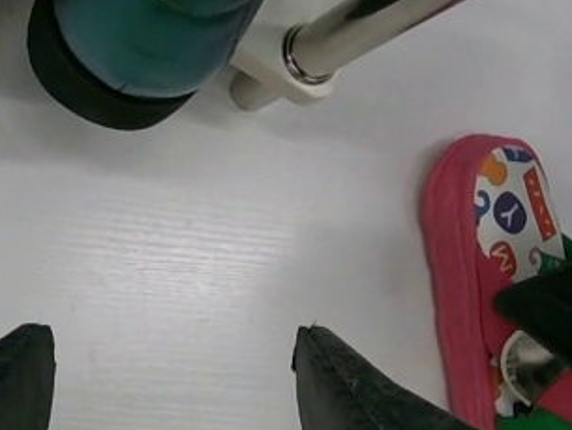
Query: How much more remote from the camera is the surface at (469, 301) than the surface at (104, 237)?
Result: 0.082 m.
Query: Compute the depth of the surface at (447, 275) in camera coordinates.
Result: 0.459 m.
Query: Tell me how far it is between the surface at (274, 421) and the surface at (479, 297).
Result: 0.142 m.
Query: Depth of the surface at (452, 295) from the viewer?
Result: 0.455 m.
